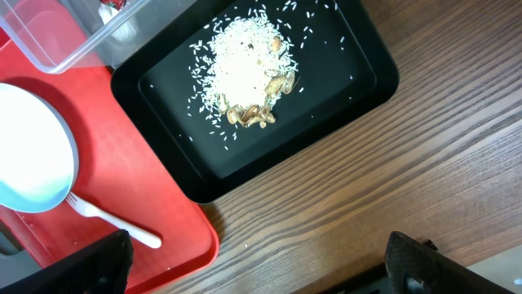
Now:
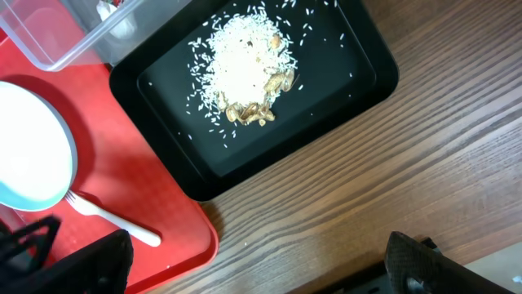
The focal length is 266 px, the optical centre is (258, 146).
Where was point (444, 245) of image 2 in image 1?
[445, 247]
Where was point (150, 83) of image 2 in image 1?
[151, 85]
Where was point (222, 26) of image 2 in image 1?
[223, 29]
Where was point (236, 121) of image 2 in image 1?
[237, 123]
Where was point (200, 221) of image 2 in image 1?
[200, 223]
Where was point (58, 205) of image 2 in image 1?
[59, 206]
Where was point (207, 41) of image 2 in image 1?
[208, 43]
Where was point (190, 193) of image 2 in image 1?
[191, 195]
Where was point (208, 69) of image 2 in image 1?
[209, 72]
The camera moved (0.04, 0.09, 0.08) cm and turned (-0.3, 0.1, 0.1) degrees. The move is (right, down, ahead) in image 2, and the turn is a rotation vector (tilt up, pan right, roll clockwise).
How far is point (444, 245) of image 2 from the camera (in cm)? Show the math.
Same point in image 1: (445, 247)
Lens distortion: small
With the camera's turn undone = (445, 247) rotated by (0.3, -0.1, -0.1) degrees = (444, 245)
Parallax in x = 444 − 444 = 0 px, too small to triangulate
Depth ≈ 33.7 cm
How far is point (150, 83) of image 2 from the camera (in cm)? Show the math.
Same point in image 1: (151, 85)
Lens distortion: small
With the camera's turn undone = (151, 85) rotated by (0.3, -0.1, -0.1) degrees = (150, 84)
Parallax in y = 84 − 83 = 1 px, too small to triangulate
Depth ≈ 32.8 cm
